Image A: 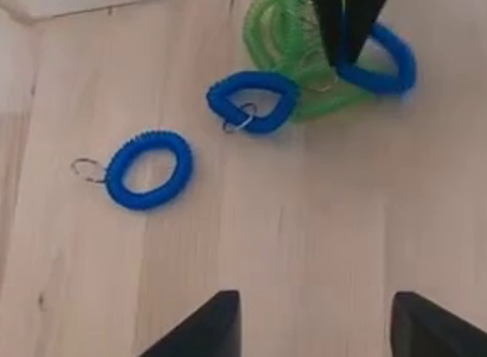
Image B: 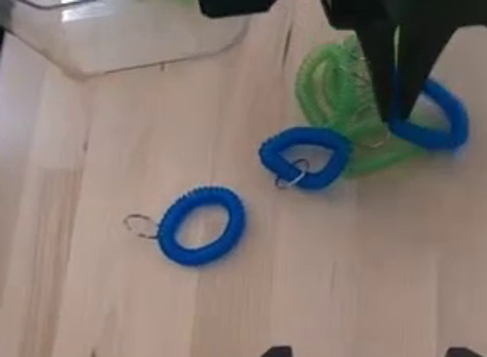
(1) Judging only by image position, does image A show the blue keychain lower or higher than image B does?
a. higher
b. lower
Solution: a
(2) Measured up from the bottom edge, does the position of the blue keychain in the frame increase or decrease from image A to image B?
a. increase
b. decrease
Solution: b
